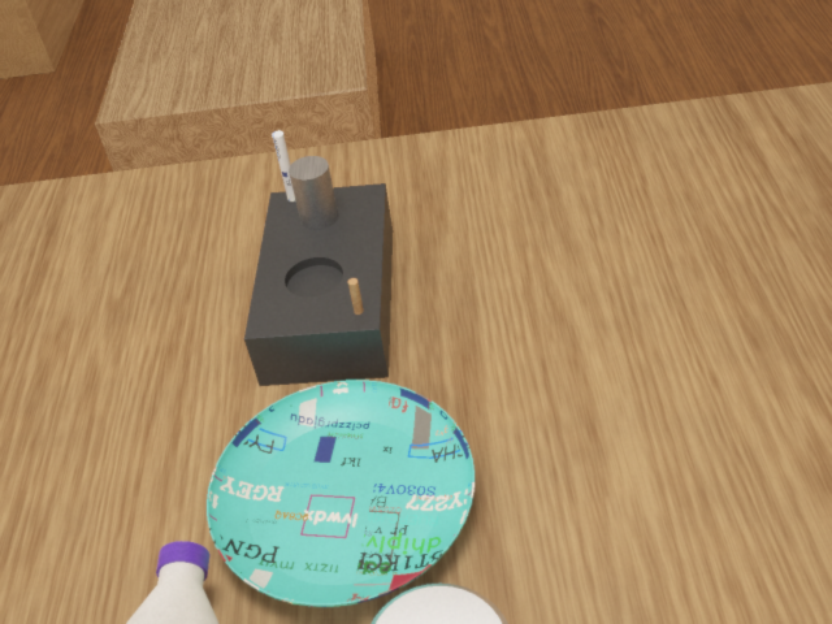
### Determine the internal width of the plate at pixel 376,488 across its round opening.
Around 17.3cm.

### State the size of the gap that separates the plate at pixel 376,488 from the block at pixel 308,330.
Around 1.9cm.

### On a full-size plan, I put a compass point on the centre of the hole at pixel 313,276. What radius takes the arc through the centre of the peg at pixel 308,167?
Around 7.2cm.

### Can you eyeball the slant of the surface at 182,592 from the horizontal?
Around 36 degrees.

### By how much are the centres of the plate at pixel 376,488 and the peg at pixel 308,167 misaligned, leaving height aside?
Around 24.1cm.

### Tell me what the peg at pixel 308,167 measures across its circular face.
Around 3.1cm.

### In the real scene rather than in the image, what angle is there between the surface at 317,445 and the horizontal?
Around 0 degrees.

